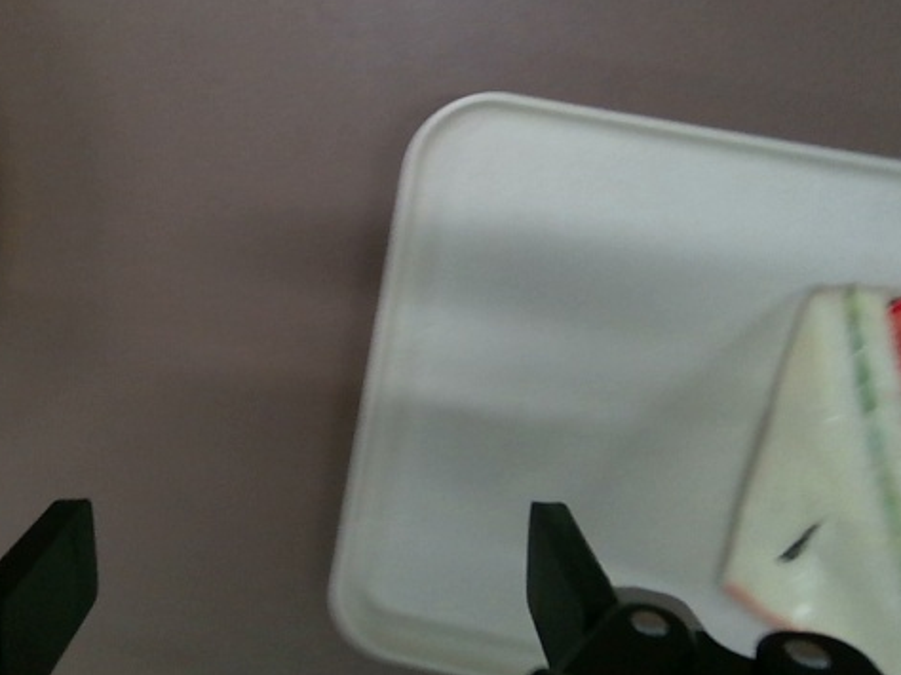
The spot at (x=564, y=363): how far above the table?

0 mm

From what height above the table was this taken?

309 mm

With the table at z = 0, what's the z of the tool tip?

165 mm

